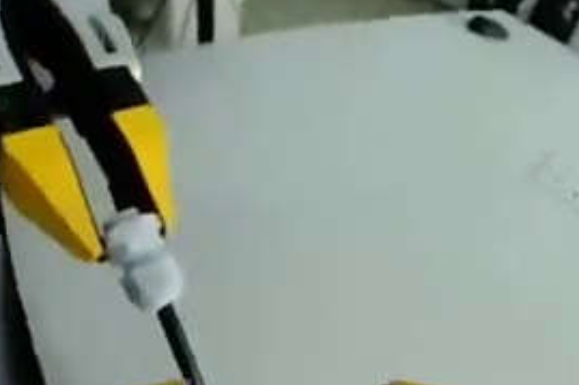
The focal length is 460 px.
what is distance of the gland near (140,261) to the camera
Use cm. The camera is 13.5 cm from the gland near (140,261).
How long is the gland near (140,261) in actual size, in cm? around 3.3 cm
